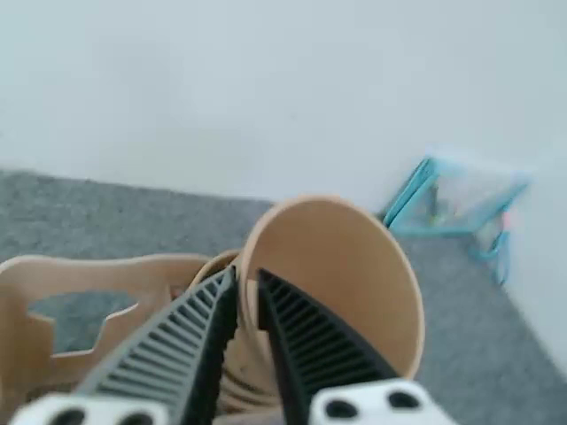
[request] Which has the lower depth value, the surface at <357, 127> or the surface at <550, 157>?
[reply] The surface at <357, 127>, by the look of it.
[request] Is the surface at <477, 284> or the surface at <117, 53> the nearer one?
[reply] The surface at <117, 53>, by the look of it.
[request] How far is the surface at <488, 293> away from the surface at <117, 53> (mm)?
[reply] approx 498 mm
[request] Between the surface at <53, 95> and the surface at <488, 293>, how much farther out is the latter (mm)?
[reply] 161 mm.
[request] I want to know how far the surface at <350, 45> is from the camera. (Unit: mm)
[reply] Close to 388 mm.
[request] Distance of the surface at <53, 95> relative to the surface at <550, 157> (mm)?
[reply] Estimated: 612 mm.
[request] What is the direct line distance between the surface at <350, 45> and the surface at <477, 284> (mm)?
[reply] Around 336 mm, point to point.
